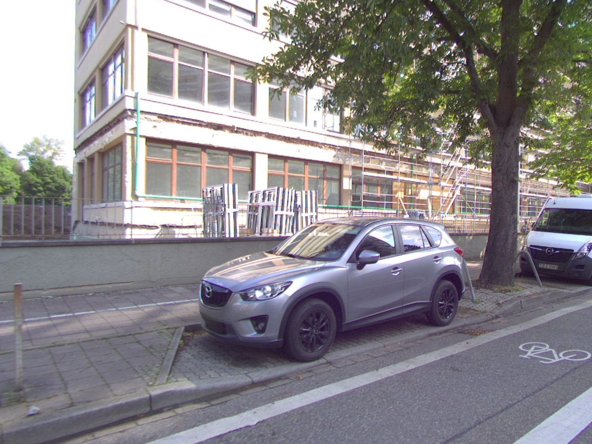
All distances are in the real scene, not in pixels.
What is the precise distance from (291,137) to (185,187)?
7.25m

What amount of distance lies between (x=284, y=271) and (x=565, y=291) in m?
7.81

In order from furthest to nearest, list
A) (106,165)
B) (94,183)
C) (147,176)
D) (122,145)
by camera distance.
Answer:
(147,176)
(94,183)
(106,165)
(122,145)

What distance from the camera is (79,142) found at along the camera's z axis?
2403 centimetres

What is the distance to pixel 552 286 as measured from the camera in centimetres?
987

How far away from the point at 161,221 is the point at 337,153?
10502mm

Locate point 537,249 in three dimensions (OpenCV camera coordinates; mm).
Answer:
(6793, 735, 11012)

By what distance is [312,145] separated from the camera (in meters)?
22.4

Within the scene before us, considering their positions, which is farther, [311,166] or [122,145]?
[311,166]

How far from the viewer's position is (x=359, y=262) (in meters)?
5.04

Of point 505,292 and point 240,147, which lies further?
point 240,147

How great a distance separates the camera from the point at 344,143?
23535 millimetres

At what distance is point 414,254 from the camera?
19.1ft

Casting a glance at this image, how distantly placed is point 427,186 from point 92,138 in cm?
2087

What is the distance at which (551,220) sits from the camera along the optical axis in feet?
41.1

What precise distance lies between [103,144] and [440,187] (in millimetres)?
21821

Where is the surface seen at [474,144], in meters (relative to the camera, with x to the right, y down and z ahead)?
(5.99, -2.51, 13.23)

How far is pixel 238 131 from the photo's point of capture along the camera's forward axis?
19779 millimetres

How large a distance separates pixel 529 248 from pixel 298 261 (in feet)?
30.3

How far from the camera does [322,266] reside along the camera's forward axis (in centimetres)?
491

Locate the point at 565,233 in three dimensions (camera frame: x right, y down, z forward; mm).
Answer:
(7491, 312, 10810)

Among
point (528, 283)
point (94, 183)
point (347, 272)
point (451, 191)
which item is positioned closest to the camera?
point (347, 272)

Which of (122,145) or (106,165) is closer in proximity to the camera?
(122,145)
